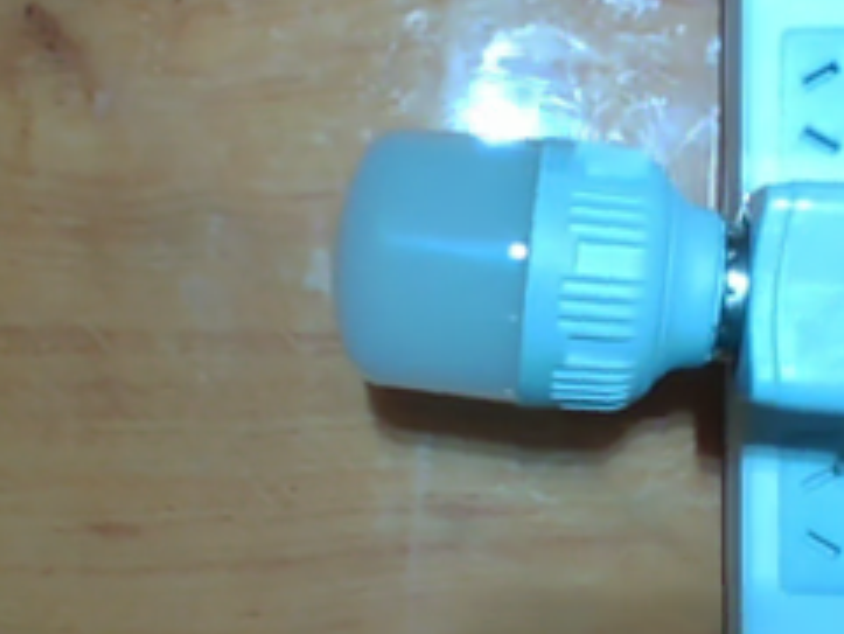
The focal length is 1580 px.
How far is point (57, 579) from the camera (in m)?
0.363
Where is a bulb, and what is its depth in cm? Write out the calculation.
Position in the image: (530, 271)
Edges: (338, 255), (722, 287)
Apparent size = sqrt((722 - 338)^2 + (287 - 255)^2) = 385 px
Real size: about 6.8 cm
Depth = focal length * real size / apparent size = 1580 * 6.8 / 385 = 27.9 cm
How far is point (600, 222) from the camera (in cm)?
27.0
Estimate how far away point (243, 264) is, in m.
0.363
